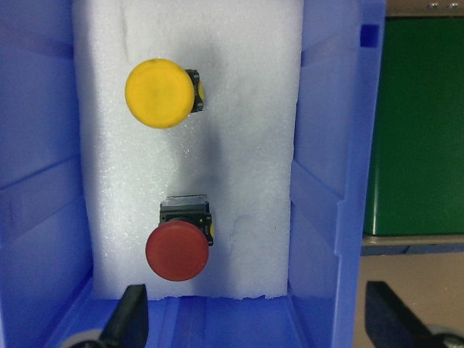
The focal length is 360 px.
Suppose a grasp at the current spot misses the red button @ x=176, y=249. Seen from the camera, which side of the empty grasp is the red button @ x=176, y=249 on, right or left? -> Left
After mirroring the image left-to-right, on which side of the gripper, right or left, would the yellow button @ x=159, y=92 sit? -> Right
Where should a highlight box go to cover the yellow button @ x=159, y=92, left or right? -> Left
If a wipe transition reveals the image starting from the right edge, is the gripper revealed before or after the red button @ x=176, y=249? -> Before
